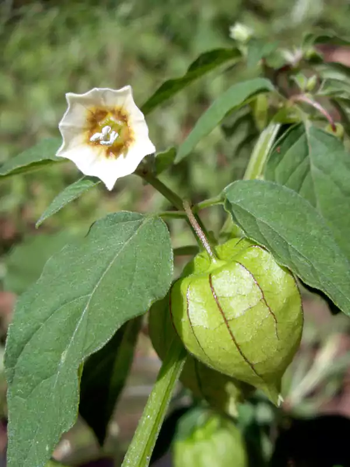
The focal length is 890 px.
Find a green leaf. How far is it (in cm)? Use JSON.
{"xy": [107, 377], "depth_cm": 19.6}
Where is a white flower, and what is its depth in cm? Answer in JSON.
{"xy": [105, 133], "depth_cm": 17.8}
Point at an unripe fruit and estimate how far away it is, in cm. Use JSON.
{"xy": [240, 313], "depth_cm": 15.3}
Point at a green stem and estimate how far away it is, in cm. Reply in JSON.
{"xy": [171, 199], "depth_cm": 17.6}
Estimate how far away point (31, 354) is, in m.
0.15
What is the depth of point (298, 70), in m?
0.21
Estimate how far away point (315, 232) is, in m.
0.15
